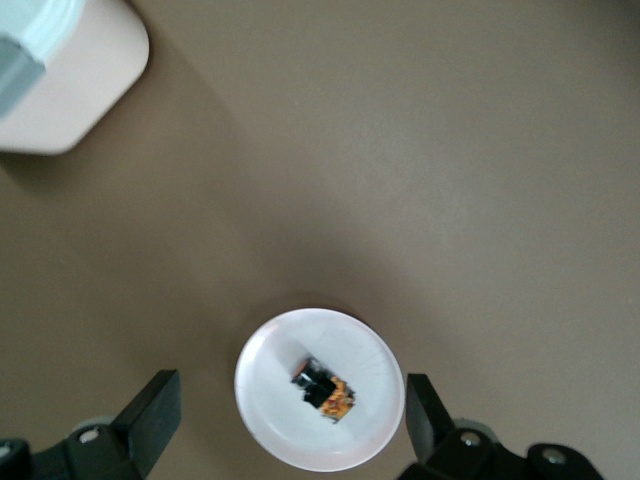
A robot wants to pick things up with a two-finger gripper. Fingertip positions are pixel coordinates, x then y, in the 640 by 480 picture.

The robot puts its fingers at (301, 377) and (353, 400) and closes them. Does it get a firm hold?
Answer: No

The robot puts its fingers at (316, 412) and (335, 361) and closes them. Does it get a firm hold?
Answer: Yes

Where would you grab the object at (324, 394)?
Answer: [[287, 368], [359, 404]]

